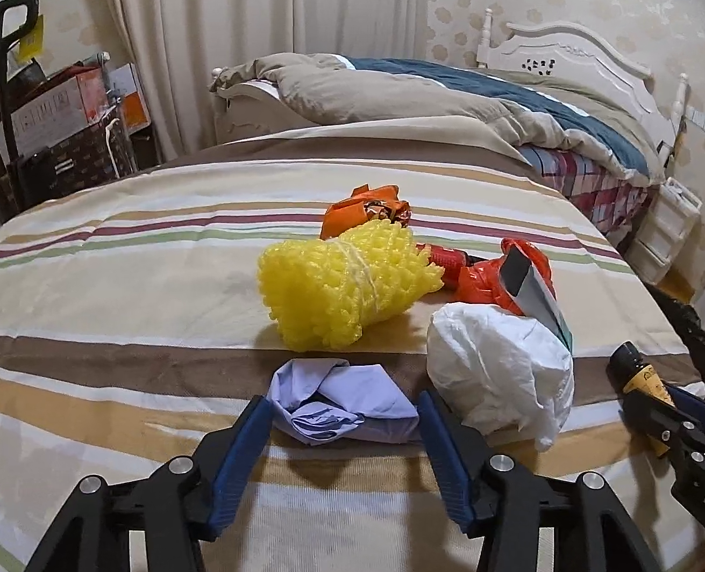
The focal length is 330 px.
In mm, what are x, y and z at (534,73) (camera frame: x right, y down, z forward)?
(1296, -1553, 1721)

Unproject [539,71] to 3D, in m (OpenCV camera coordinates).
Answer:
(1.313, -1.554, 1.682)

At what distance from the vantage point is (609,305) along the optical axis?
0.19m

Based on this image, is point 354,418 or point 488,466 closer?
point 488,466

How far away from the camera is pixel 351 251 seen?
0.13m

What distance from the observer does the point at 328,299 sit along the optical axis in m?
0.12

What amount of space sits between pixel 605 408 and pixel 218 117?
5.981 ft

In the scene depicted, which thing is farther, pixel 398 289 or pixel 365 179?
pixel 365 179

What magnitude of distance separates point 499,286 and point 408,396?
6.3cm

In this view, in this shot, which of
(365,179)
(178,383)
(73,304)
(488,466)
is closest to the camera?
(488,466)

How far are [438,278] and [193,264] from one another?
0.15m

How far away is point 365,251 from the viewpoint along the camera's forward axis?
135 mm

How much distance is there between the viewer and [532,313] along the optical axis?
104mm

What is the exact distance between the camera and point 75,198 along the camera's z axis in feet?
0.94

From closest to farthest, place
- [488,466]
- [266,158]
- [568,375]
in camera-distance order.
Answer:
1. [488,466]
2. [568,375]
3. [266,158]

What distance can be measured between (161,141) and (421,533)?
6.414ft

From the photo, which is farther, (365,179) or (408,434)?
(365,179)

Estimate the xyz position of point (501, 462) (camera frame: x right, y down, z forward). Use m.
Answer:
(0.040, 0.045, 0.071)

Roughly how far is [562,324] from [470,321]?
0.168 ft

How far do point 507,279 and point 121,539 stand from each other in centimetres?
13.8

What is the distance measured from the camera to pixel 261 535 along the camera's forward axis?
9.0 centimetres

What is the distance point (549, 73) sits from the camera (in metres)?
1.63

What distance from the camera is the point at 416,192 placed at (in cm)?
28.3
